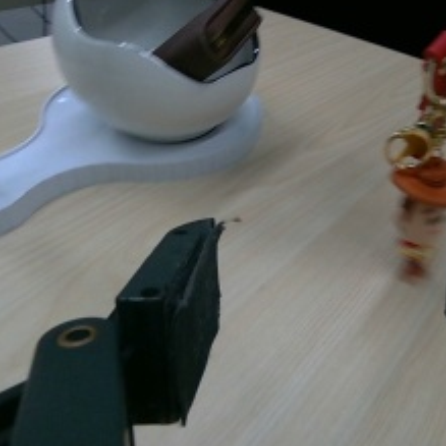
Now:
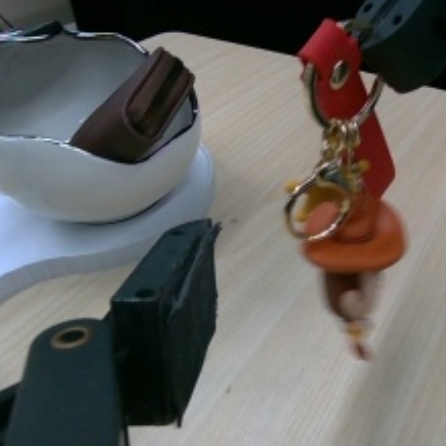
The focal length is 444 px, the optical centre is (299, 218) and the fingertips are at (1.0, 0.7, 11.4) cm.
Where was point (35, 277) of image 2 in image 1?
[96, 178]
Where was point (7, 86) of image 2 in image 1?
[93, 7]
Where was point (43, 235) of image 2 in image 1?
[107, 143]
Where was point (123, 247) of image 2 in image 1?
[177, 163]
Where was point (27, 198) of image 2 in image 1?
[100, 106]
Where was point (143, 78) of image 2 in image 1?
[221, 6]
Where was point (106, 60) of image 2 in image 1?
out of view
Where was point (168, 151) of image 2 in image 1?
[231, 80]
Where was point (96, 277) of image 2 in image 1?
[149, 187]
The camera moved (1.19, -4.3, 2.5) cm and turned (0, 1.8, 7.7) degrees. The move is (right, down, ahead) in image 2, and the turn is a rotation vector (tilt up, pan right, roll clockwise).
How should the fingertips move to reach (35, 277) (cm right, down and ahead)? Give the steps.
In image 1: (96, 178)
Lens distortion: small
Corrected for the turn = (96, 178) rotated by (0, -1.8, -7.7) degrees = (75, 206)
Disparity in y = 206 - 277 = -71 px
Pixels from centre = 206 - 218 = -12 px
Depth = (focal length * move down - pixels from centre * move ahead) / disparity = (444 * (-4.3) - (-12) * 2.5) / (-71) = (-1909.2 - (-30)) / (-71) = -1879.2 / (-71) = 26.5 cm
Right of the camera ~ -15.9 cm
Down from the camera ~ 3.6 cm
Offset = (right, down, depth) - fingertips = (-15.9, 3.6, 26.5) - (1.0, 0.7, 11.4) = (-16.9, 2.9, 15.1) cm
Is that point where the fingertips would close? no
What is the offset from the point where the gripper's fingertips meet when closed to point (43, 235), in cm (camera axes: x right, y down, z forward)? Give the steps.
In image 1: (107, 143)
Lens distortion: small
Corrected for the turn = (107, 143) rotated by (0, -1.8, -7.7) degrees = (82, 170)
Disparity in y = 170 - 235 = -65 px
Pixels from centre = 170 - 218 = -48 px
Depth = (focal length * move down - pixels from centre * move ahead) / disparity = (444 * (-4.3) - (-48) * 2.5) / (-65) = (-1909.2 - (-120)) / (-65) = -1789.2 / (-65) = 27.5 cm
Right of the camera ~ -16.0 cm
Down from the camera ~ 1.0 cm
Offset = (right, down, depth) - fingertips = (-16.0, 1.0, 27.5) - (1.0, 0.7, 11.4) = (-17.0, 0.3, 16.1) cm
Is that point where the fingertips would close? no
